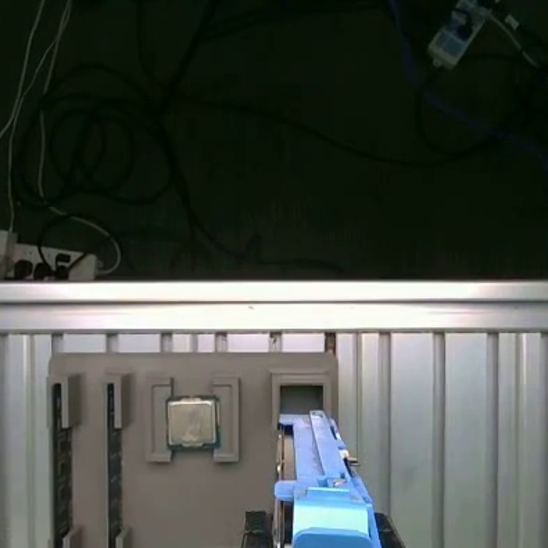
Input: the square silver processor chip, width
A) 0.034 m
B) 0.071 m
Output: A
Input: Estimate depth: the square silver processor chip.
A) 0.185 m
B) 0.381 m
Output: B
